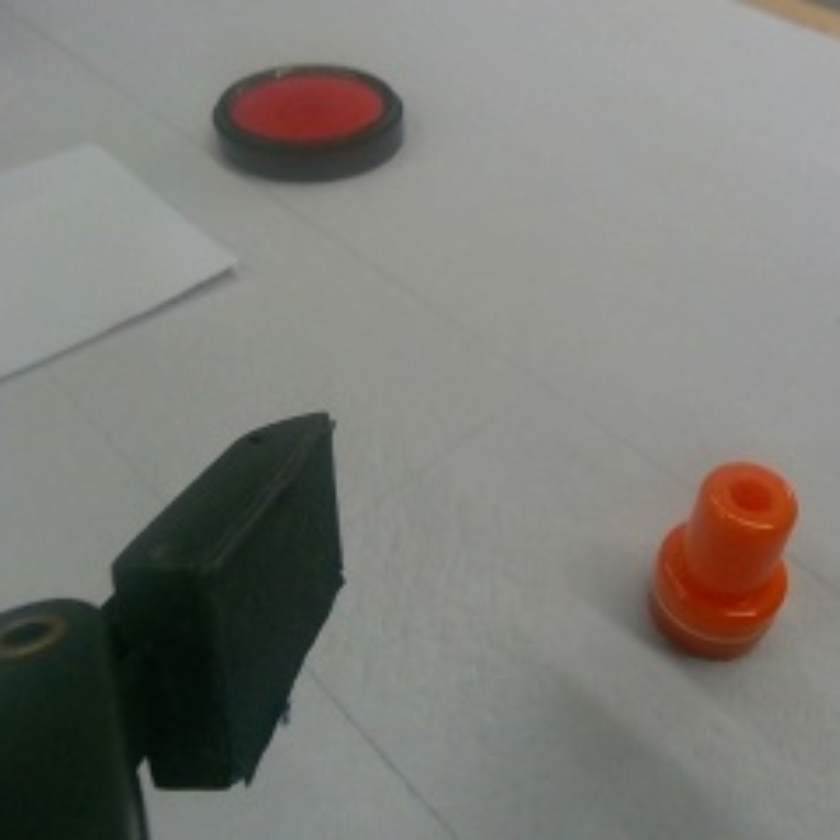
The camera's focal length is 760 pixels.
<question>Pushing the round red imprint away from the orange bead at (719, 593): right or left, camera view?
[A] left
[B] right</question>
<answer>A</answer>
<question>When shrinking the frame from the right edge only, which survives the crop longest, the orange bead at (719, 593) or the round red imprint?
[A] the round red imprint
[B] the orange bead</question>
<answer>A</answer>
<question>If you index the photo as a matrix with rows counted from the top, does the round red imprint sit in a later row than the orange bead at (719, 593)?
[A] yes
[B] no</question>
<answer>B</answer>
<question>Which wording, farther from or closer to, turns 'the round red imprint is ___ the lens than the orange bead at (719, 593)' into an incorrect statement?
[A] farther from
[B] closer to</question>
<answer>B</answer>
